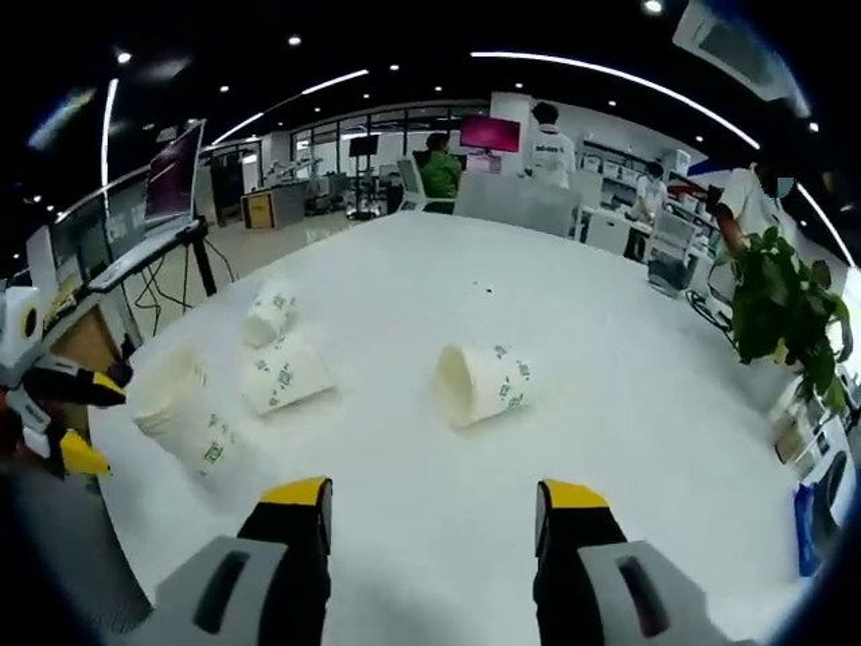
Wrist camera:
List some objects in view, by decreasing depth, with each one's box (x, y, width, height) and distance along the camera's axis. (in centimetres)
1. wooden cabinet: [242, 191, 34, 38], 367.2 cm
2. black computer monitor: [350, 135, 29, 22], 317.6 cm
3. pink screen monitor: [460, 117, 59, 35], 211.0 cm
4. office chair: [397, 157, 58, 56], 189.5 cm
5. white paper cup: [241, 276, 55, 71], 31.4 cm
6. white paper cup: [241, 334, 93, 81], 22.3 cm
7. white paper cup: [436, 345, 98, 83], 20.9 cm

